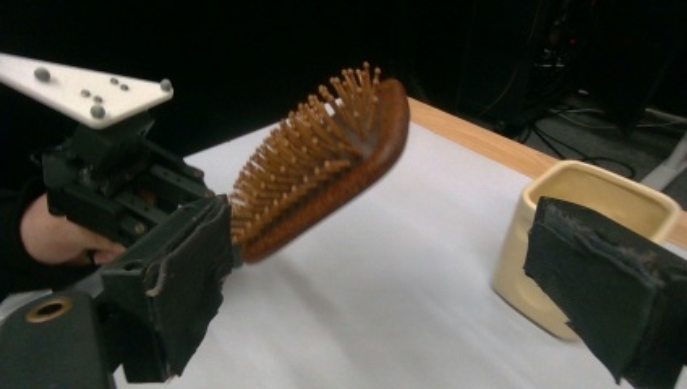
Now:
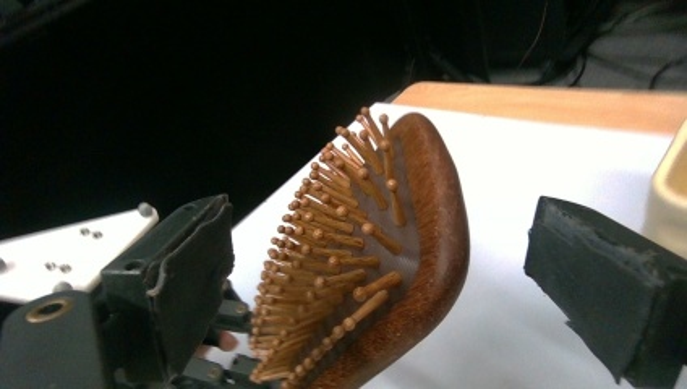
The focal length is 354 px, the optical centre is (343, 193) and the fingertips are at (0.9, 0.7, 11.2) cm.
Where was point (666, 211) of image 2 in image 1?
[523, 211]
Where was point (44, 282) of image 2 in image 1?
[81, 103]
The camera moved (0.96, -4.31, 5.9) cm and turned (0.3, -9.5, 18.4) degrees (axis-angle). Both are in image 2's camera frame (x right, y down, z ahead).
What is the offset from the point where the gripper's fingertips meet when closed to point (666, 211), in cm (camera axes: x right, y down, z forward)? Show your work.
Same point in image 1: (523, 211)
Lens distortion: small
Without the rotation = (523, 211) rotated by (-0.3, 9.5, -18.4) degrees = (600, 141)
Shift in y = 141 - 211 = -70 px
Pixels from centre = 141 - 193 = -52 px
Depth = (focal length * move down - pixels from centre * move ahead) / shift = (354 * (-4.31) - (-52) * 5.9) / (-70) = (-1525.74 - (-306.8)) / (-70) = -1218.94 / (-70) = 17.4 cm
Right of the camera ~ 16.1 cm
Down from the camera ~ 0.9 cm
Offset = (right, down, depth) - fingertips = (16.1, 0.9, 17.4) - (0.9, 0.7, 11.2) = (15.2, 0.2, 6.2) cm
Would closing now pinch that exact spot? no
